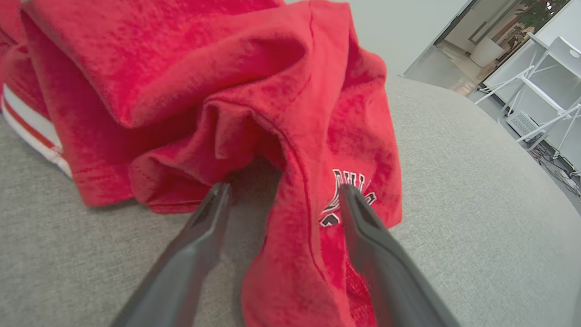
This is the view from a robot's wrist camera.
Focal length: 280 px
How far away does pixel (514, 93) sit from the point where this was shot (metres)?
2.791 metres

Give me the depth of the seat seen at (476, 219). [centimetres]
31.5 centimetres

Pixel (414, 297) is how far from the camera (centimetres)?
6.6 centimetres

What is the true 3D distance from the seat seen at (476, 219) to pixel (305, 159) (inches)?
12.1 inches

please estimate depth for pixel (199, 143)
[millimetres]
105 millimetres

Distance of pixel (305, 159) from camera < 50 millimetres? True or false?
false

